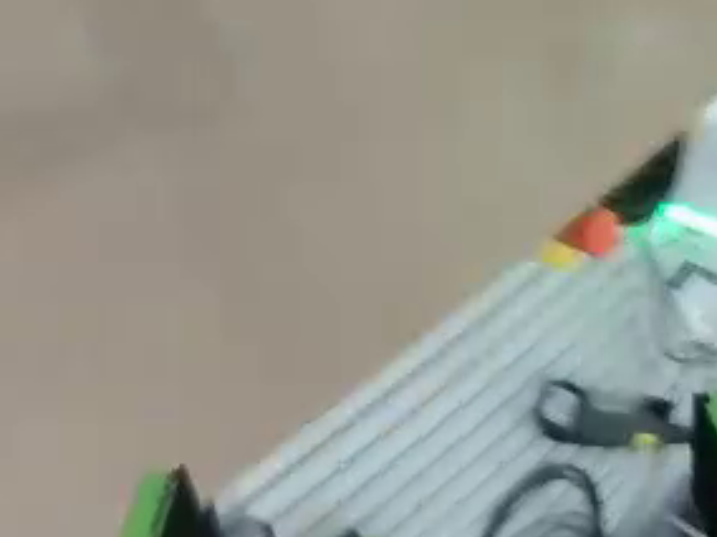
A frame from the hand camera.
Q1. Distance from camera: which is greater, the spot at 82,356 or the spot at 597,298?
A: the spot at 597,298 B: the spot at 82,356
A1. A: the spot at 597,298

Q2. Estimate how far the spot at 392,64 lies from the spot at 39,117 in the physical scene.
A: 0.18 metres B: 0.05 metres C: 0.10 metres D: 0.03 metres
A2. A: 0.18 metres

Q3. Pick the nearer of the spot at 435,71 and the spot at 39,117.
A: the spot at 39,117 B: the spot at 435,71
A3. A: the spot at 39,117

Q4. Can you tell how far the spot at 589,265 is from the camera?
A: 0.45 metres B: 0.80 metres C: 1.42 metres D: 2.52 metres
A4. B: 0.80 metres

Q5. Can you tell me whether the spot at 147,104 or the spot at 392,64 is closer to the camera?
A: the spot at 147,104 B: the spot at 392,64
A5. A: the spot at 147,104

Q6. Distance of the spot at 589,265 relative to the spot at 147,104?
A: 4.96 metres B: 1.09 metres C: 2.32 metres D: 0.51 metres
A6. D: 0.51 metres

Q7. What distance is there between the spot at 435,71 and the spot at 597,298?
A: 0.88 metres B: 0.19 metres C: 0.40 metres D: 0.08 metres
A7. C: 0.40 metres

